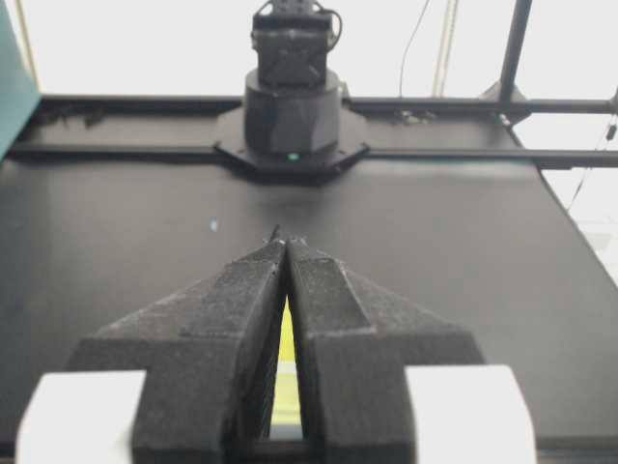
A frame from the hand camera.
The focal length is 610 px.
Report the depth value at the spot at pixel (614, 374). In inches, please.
17.3 inches

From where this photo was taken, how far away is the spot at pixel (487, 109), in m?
0.877 meters

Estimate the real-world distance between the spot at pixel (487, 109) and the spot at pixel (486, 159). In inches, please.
6.3 inches

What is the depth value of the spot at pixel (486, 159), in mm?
749 millimeters

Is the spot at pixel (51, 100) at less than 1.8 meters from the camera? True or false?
true

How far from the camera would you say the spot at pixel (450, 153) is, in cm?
74.7 centimeters

